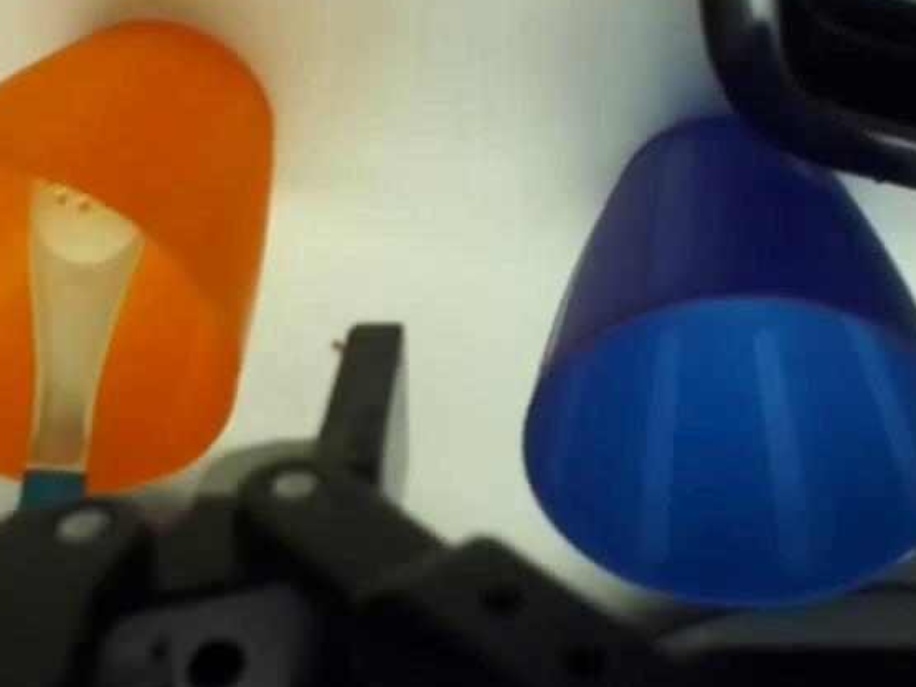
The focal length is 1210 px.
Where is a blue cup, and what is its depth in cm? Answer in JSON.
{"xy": [743, 339], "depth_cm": 27.8}
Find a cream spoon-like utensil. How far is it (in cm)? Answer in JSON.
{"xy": [71, 322], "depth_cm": 23.9}
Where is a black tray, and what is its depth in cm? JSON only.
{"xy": [751, 40], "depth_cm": 22.2}
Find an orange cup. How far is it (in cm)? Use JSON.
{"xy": [208, 156], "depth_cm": 23.4}
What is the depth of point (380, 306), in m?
0.31
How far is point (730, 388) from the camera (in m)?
0.27
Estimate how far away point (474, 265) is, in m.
0.30
